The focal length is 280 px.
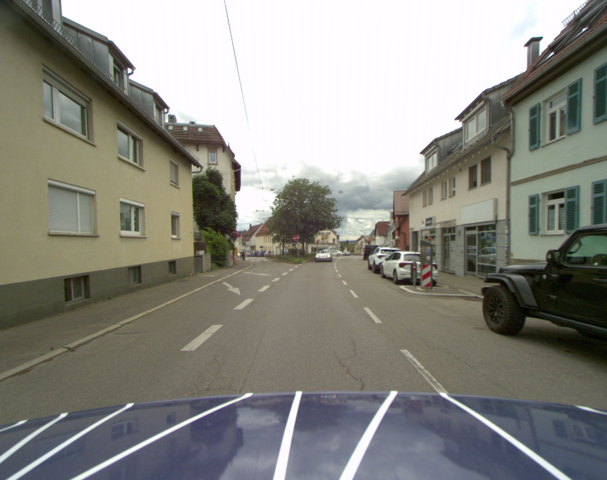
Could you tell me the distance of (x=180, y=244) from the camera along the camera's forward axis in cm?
1571

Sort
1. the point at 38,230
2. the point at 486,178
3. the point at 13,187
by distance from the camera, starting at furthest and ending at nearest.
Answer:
the point at 486,178, the point at 38,230, the point at 13,187

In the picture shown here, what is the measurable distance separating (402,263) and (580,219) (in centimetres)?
547

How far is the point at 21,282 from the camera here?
6.24 meters

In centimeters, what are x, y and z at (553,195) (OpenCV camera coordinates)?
(798, -140, 920)

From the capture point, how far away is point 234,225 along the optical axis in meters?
27.6

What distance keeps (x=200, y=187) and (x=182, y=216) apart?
32.0 ft

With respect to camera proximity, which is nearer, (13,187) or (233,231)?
(13,187)

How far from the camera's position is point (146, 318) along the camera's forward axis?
730 cm

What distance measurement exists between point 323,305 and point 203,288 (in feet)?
22.0

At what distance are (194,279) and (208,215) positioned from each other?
1009cm

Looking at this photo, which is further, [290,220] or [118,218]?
[290,220]

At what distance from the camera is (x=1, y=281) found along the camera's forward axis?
19.0 ft

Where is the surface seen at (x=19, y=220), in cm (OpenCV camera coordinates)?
(-641, -43, 626)

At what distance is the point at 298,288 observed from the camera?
11.3 metres

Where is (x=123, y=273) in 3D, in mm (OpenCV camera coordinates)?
(-6600, 1243, 10127)

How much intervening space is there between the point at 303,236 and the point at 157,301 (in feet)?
89.5

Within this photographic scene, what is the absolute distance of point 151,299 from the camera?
390 inches

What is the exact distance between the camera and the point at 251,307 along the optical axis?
8.19m

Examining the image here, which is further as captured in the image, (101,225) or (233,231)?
(233,231)

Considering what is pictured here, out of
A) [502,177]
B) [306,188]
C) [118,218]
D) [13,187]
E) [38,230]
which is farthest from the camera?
[306,188]

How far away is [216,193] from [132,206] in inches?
596

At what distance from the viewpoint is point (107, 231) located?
9.33 meters
